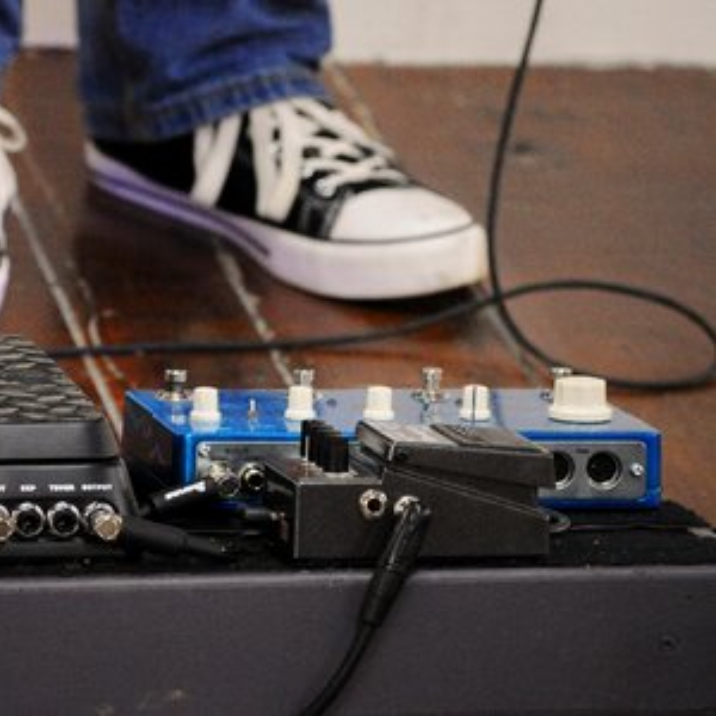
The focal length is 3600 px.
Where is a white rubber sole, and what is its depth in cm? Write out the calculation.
Location: (316, 256)
Edges: (91, 180), (478, 280)
Apparent size = √((478 − 91)² + (280 − 180)²) = 400 px
Actual size ≈ 23.3 cm
Depth = focal length × actual size ÷ apparent size = 3600 × 23.3 ÷ 400 = 209.7 cm
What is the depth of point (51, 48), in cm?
263.5
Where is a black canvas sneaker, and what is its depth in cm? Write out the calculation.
Location: (301, 204)
Edges: (96, 142), (483, 256)
Apparent size = √((483 − 96)² + (256 − 142)²) = 403 px
Actual size ≈ 24.0 cm
Depth = focal length × actual size ÷ apparent size = 3600 × 24.0 ÷ 403 = 214.4 cm
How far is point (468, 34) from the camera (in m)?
2.686
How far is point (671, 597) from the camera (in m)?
1.510
